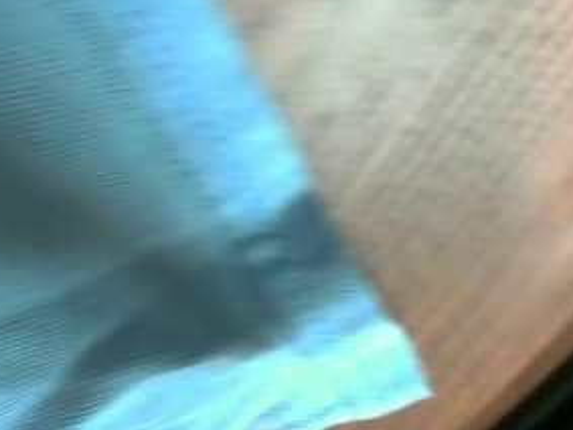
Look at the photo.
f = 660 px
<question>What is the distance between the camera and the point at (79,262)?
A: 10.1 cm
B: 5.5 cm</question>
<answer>A</answer>
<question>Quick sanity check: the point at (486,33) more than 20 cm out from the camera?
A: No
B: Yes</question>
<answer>A</answer>
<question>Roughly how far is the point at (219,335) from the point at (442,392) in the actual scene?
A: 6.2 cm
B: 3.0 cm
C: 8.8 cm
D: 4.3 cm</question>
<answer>A</answer>
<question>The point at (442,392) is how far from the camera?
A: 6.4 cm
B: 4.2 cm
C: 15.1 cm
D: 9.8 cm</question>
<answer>C</answer>
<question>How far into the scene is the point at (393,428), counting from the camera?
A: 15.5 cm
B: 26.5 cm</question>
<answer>A</answer>
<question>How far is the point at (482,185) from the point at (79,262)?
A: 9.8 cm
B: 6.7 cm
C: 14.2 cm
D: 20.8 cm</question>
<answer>B</answer>
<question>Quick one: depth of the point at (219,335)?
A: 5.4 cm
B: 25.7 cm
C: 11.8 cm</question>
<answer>C</answer>
